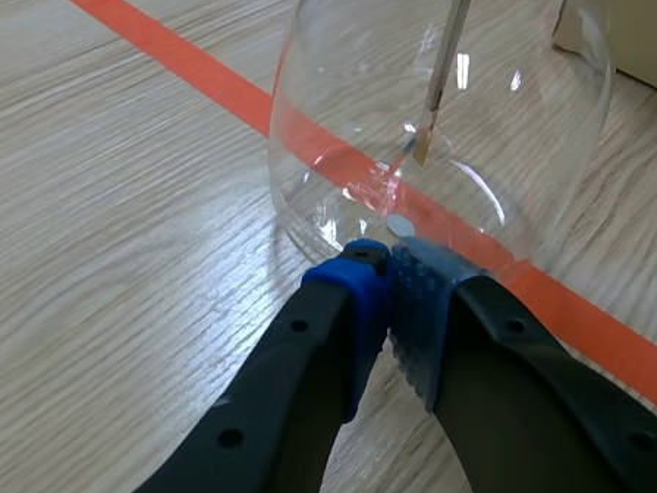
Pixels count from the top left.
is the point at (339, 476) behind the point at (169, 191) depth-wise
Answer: nope
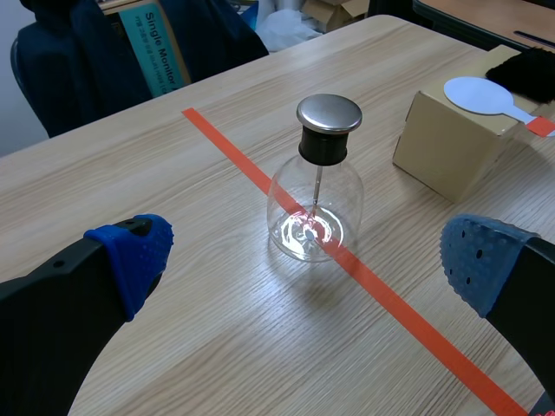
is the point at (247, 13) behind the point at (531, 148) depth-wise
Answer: yep
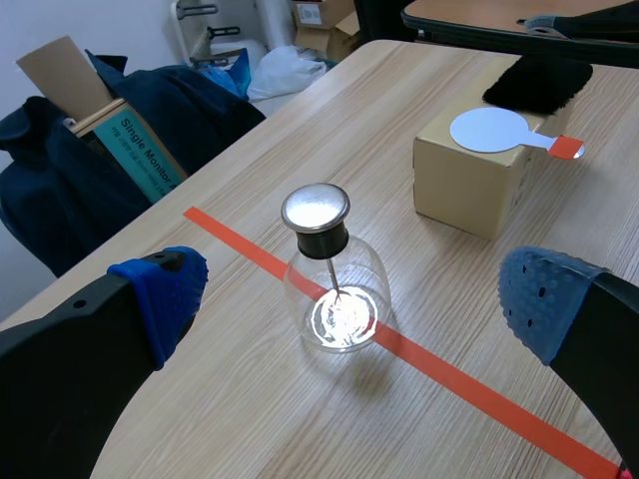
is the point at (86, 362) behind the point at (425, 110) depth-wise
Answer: nope
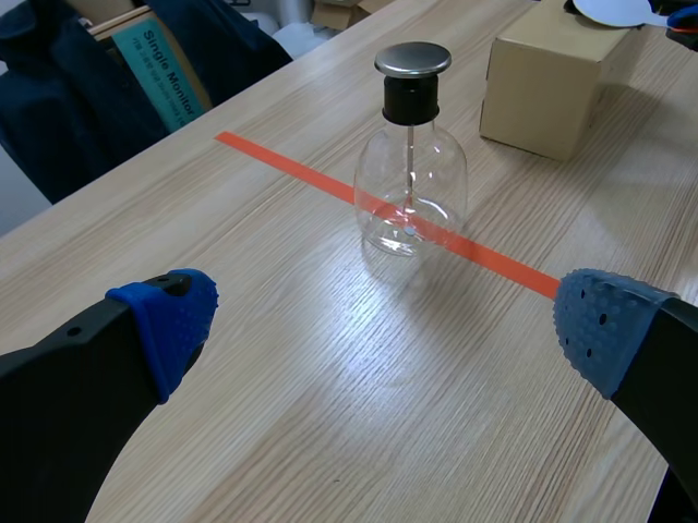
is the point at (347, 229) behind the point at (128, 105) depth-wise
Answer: nope
